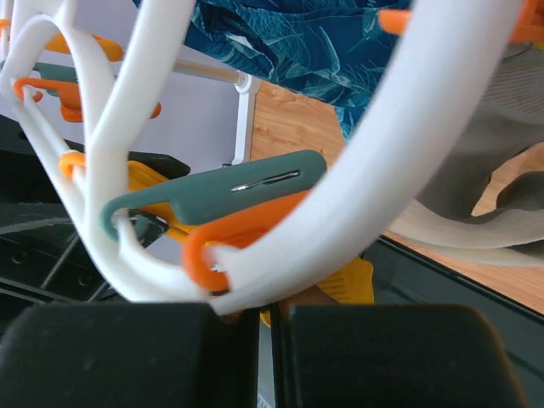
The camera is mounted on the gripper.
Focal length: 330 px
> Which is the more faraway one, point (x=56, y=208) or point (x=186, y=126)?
Point (x=186, y=126)
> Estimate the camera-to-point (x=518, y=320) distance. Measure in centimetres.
38.8 cm
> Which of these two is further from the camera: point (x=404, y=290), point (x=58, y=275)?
Point (x=404, y=290)
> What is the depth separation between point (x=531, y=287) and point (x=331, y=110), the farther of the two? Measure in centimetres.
18.6 cm
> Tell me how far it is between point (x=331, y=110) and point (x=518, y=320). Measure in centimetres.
39.5 cm
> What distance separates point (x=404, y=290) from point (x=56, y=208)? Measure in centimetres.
47.5 cm
